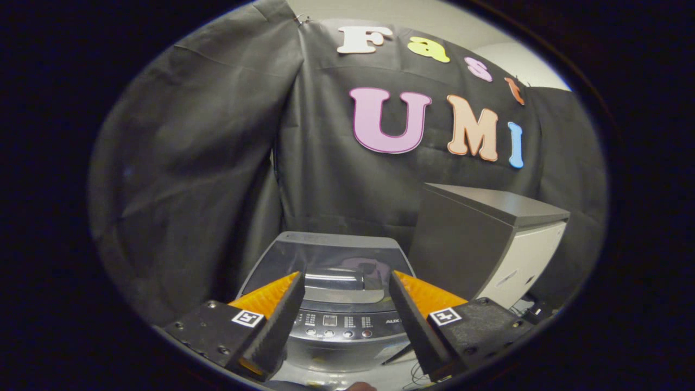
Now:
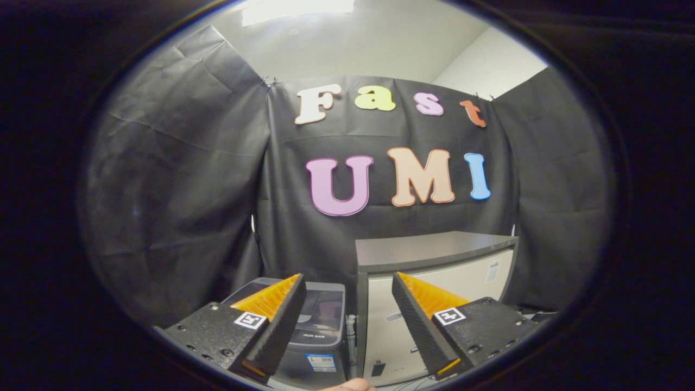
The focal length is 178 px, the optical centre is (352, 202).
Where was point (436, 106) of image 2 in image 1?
[486, 73]
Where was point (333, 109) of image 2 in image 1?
[384, 46]
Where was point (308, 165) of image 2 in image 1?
[353, 92]
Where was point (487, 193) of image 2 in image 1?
[521, 164]
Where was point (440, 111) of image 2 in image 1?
[489, 78]
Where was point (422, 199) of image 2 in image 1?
[473, 151]
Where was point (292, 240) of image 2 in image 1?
[323, 181]
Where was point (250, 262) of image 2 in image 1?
[267, 210]
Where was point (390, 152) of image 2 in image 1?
[449, 97]
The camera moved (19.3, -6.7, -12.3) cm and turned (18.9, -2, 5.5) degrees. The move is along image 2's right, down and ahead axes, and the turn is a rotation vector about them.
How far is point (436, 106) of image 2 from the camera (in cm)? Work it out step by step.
In image 1: (486, 73)
Lens distortion: too large to triangulate
Estimated depth ≈ 82.2 cm
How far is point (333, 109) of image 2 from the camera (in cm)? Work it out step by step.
In image 1: (384, 46)
Lens distortion: too large to triangulate
Estimated depth ≈ 81.3 cm
